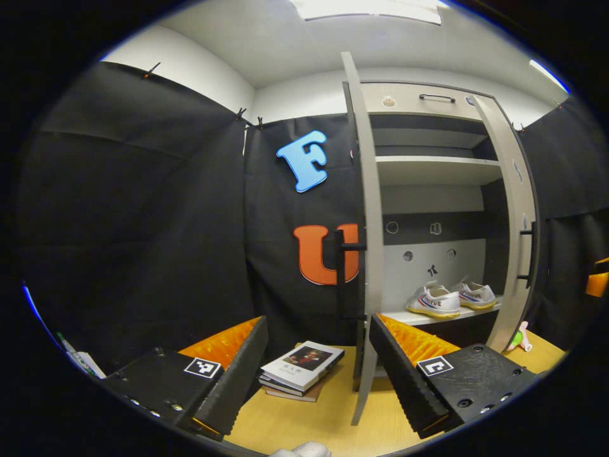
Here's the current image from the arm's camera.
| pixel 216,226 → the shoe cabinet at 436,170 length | 84.2 cm. |
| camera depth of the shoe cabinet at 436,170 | 44.1 cm. |
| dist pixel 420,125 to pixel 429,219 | 36.3 cm. |
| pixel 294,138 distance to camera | 98.5 cm. |
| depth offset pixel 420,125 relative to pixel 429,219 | -17.0 cm. |
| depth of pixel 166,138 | 55.6 cm. |
